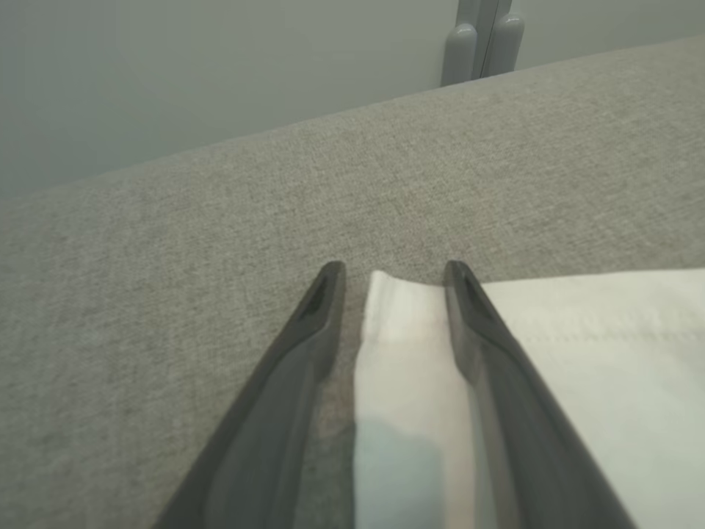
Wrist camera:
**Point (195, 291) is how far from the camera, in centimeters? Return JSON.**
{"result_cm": 11.0}

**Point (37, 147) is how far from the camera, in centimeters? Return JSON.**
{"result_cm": 38.5}

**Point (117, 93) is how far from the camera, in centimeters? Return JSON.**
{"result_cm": 36.2}

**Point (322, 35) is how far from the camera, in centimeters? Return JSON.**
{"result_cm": 36.3}

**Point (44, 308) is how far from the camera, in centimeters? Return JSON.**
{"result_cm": 11.2}

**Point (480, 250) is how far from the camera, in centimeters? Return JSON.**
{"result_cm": 10.9}

